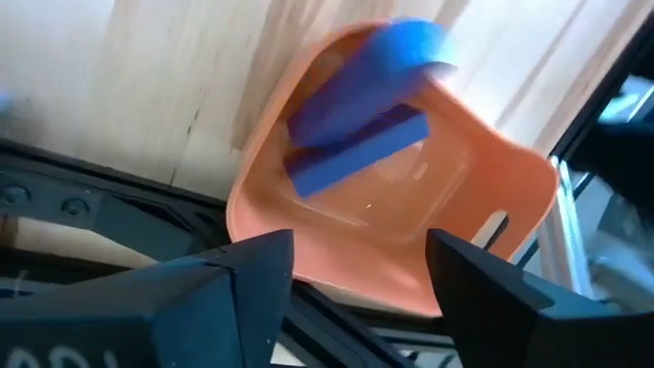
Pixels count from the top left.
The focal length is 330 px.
- If the camera swivels sideways, in which direction, left or right, is the orange tray seen at (464,175) lost before it is ever centred?
= left
- Would the orange tray seen at (464,175) have to move rightward in the picture to reach its centre?
= no
